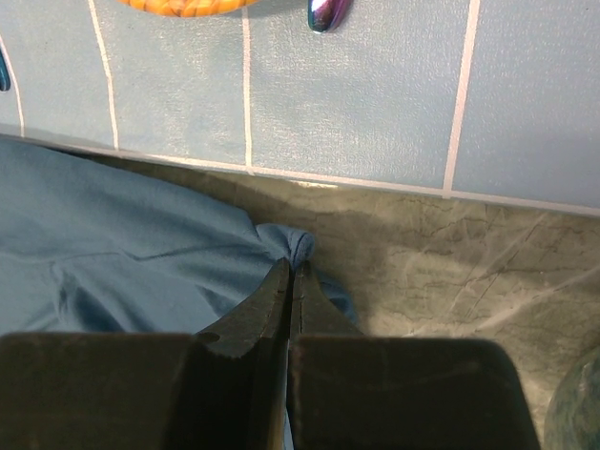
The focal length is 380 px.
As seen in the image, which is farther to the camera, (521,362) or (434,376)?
(521,362)

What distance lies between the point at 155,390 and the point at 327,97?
0.128 metres

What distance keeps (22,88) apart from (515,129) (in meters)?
0.257

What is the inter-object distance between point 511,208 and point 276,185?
0.318 ft

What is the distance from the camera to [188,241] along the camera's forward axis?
20.3 cm

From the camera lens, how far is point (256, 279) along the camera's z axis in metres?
0.190

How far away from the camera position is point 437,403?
0.098ft

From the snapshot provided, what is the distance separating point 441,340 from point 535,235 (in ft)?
0.405

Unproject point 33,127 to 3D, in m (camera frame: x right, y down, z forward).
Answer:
(-0.162, -0.060, 0.228)

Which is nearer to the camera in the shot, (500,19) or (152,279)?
(500,19)

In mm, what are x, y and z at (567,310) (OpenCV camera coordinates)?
(101, 32, 139)

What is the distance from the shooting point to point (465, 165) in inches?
5.04

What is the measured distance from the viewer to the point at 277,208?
0.178m

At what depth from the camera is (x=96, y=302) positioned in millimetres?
267

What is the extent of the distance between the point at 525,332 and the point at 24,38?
11.20 inches

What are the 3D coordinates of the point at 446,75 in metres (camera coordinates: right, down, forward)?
(0.048, -0.049, 0.121)

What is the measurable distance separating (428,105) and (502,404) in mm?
116

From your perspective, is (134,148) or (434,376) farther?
(134,148)

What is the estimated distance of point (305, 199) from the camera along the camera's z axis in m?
0.169

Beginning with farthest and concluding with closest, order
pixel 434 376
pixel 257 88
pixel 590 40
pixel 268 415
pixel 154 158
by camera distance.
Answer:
pixel 154 158, pixel 257 88, pixel 590 40, pixel 268 415, pixel 434 376

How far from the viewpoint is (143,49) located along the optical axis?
0.558 ft

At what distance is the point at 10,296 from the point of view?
0.307m

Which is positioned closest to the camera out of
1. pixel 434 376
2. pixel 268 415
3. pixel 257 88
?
pixel 434 376
